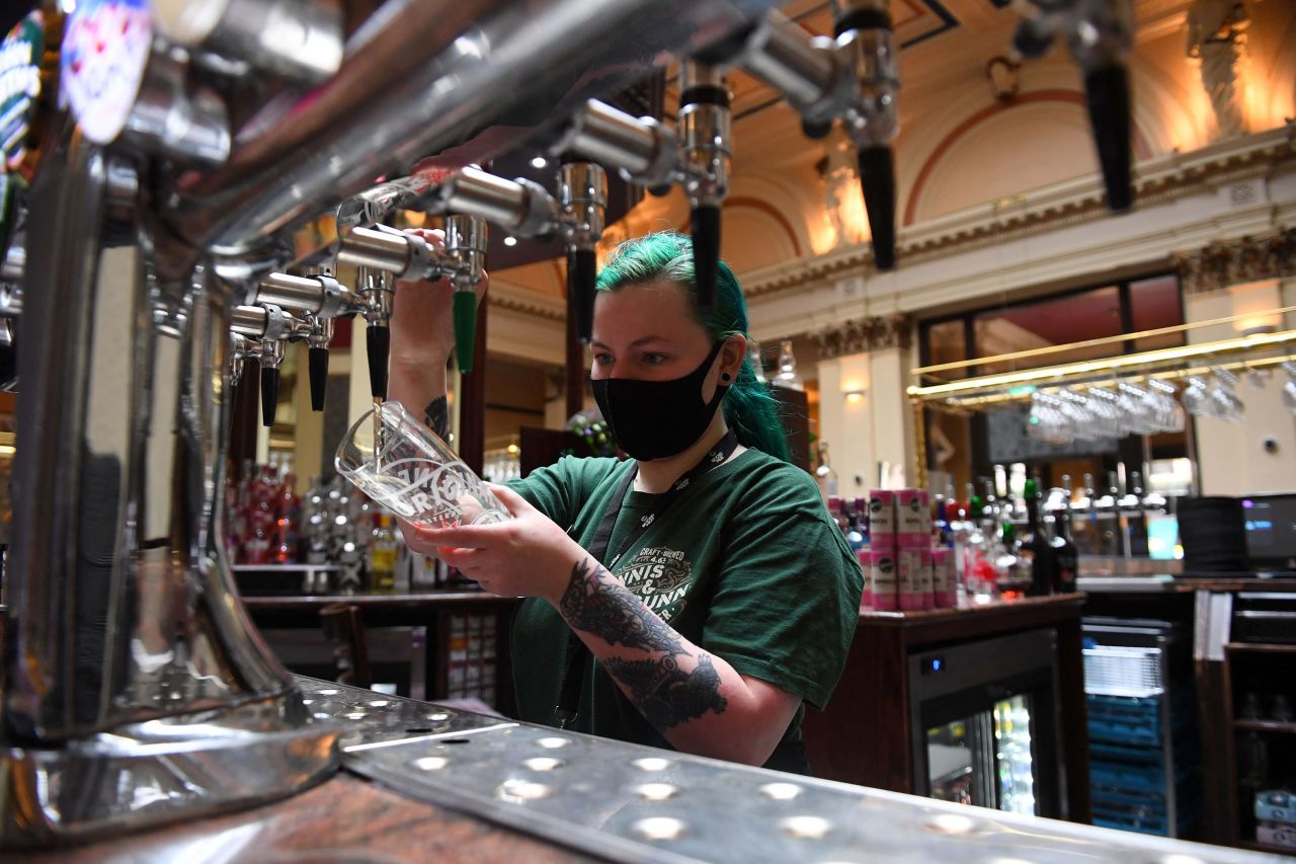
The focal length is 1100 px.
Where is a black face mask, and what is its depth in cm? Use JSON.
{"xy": [657, 410], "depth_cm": 115.4}
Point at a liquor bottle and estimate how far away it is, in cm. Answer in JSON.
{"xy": [1036, 546], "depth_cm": 253.6}
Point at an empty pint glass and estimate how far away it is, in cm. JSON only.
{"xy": [413, 472], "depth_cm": 87.0}
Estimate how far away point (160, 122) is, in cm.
60.0
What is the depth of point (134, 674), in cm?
63.3
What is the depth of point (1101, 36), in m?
0.47
